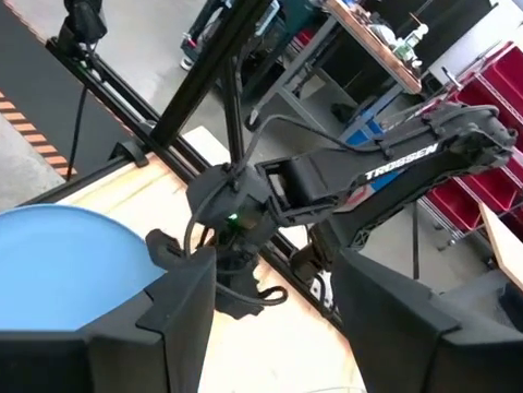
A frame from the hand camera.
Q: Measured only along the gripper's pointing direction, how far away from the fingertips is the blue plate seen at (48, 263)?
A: 27.4 cm.
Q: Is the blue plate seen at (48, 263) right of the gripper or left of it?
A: Left.
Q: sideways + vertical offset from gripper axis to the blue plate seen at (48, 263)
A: Left 24.7 cm; down 16.8 cm.
